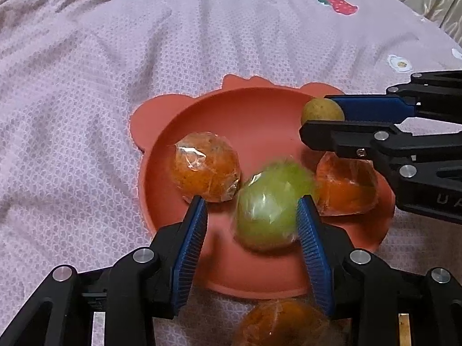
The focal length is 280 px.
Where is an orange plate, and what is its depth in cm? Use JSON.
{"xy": [254, 113], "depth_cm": 19.0}
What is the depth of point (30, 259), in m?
0.104
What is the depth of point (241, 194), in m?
0.135
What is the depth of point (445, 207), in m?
0.083
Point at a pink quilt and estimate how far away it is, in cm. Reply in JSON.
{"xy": [24, 64], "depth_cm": 15.9}
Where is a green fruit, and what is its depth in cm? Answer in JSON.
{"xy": [267, 200], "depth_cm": 12.7}
